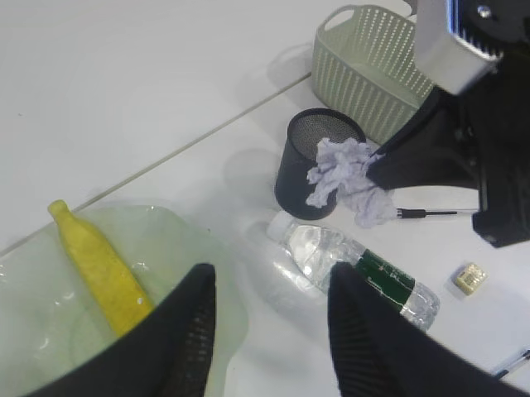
Question: Would a gripper entering from the right border of the photo reach the pale green basket at (367, 78) sooner than one entering from the left border?
Answer: yes

Question: If arms enter from the left and right edges of the photo and the nearer arm always does the grasp, should the right arm take the pale green plate at (54, 327)?
Answer: no

